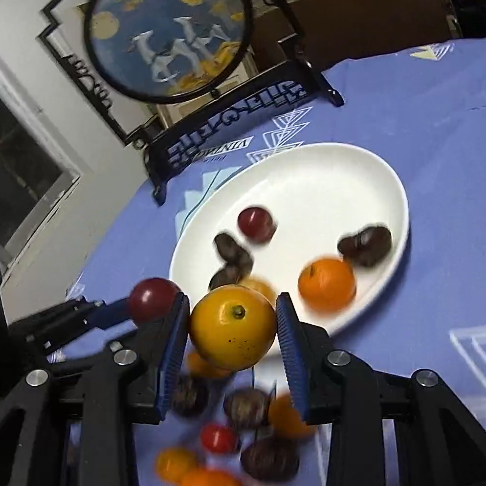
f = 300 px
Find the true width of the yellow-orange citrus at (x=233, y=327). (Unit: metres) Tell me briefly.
0.035 m or so.
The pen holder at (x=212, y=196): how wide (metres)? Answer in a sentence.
There isn't a pen holder in this view.
